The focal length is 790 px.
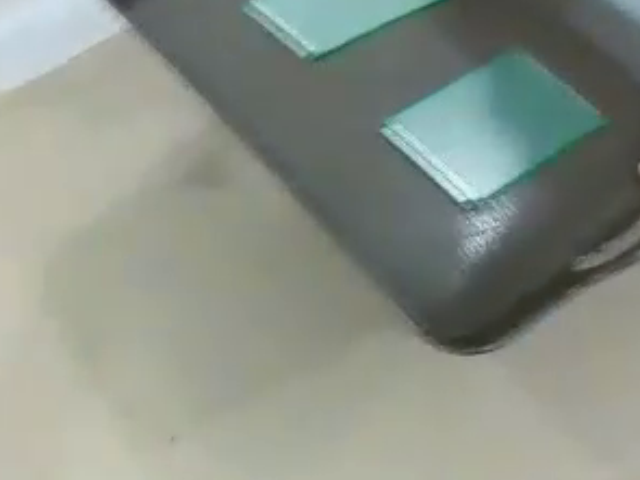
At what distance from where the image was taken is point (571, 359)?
0.577 m

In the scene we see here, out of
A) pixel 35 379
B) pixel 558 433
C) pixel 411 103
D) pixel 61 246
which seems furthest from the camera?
pixel 61 246

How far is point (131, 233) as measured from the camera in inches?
25.63

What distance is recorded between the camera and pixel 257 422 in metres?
0.566

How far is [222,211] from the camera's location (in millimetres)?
656

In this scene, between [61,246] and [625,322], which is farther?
[61,246]

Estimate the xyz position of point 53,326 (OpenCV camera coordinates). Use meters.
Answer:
(-0.218, 0.068, 0.612)

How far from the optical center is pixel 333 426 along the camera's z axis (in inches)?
22.08

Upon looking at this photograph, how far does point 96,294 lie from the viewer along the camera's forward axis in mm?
624

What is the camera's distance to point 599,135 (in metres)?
0.476

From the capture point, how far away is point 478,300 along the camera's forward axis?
0.409 meters

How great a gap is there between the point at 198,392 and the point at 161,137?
0.245 meters

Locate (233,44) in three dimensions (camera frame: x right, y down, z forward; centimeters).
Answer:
(-5.6, -13.3, 51.8)

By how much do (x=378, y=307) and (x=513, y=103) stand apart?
0.199 meters

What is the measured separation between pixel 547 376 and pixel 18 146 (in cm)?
51.4

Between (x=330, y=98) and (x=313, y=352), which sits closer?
(x=330, y=98)

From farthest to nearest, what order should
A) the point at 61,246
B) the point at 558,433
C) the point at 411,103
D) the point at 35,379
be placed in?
the point at 61,246, the point at 35,379, the point at 558,433, the point at 411,103

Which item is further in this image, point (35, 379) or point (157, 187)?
point (157, 187)

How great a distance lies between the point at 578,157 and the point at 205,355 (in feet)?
1.023

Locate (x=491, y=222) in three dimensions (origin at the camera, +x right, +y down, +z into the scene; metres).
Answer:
(0.097, -0.011, 0.438)

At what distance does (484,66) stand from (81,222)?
14.31 inches

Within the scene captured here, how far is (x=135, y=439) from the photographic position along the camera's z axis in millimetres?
562

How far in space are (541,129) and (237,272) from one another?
10.70 inches
